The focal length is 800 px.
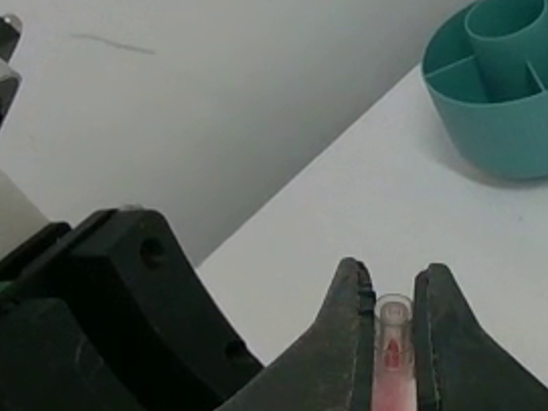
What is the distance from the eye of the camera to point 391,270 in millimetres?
596

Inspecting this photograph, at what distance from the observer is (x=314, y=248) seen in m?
0.650

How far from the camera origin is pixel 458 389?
8.5cm

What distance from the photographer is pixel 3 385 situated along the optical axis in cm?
15.6

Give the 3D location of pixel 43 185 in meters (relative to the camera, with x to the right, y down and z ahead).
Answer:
(-0.187, -0.018, 0.696)

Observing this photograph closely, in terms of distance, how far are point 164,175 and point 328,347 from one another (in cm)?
66.0

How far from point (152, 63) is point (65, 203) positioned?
139 millimetres

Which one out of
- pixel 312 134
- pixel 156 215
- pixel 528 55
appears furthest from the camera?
pixel 312 134

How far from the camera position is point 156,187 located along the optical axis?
75.3 cm

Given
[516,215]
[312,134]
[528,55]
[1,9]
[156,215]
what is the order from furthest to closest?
[312,134], [1,9], [516,215], [528,55], [156,215]

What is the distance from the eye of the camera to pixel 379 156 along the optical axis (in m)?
0.691

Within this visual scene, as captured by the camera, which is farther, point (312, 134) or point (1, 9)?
point (312, 134)

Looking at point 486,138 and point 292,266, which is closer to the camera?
point 486,138

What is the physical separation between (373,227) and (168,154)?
21.7 cm

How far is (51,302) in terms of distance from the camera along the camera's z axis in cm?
17.5

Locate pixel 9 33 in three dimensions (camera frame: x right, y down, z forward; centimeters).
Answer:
(-5.2, -3.5, 16.7)

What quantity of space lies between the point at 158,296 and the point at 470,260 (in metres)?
0.415

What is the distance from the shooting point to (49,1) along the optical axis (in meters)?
0.648

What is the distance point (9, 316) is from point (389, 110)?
59.0cm

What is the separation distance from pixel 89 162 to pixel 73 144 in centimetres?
2.2

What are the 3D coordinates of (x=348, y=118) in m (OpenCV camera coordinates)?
(0.081, -0.093, 0.850)

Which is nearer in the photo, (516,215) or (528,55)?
(528,55)

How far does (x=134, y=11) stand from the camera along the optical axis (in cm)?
68.7
